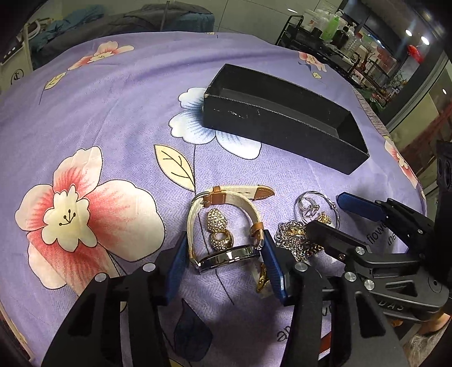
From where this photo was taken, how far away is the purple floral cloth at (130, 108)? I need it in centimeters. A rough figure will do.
17 cm

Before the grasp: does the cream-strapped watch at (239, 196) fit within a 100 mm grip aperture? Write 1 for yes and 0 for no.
1

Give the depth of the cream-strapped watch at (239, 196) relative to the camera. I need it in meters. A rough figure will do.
0.13 m

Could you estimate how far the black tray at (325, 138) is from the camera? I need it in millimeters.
150 mm

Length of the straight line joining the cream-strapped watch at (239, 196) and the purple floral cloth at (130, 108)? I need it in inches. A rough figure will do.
7 in

